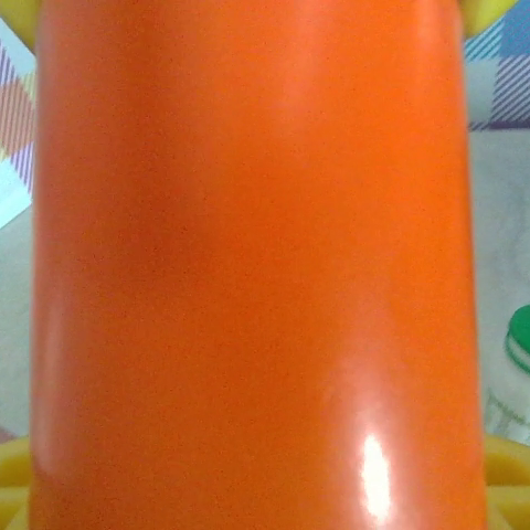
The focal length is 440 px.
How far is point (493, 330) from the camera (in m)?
0.333
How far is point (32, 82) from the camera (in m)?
0.679
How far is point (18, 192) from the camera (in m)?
0.665
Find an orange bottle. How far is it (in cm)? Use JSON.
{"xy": [254, 359], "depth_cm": 4.5}
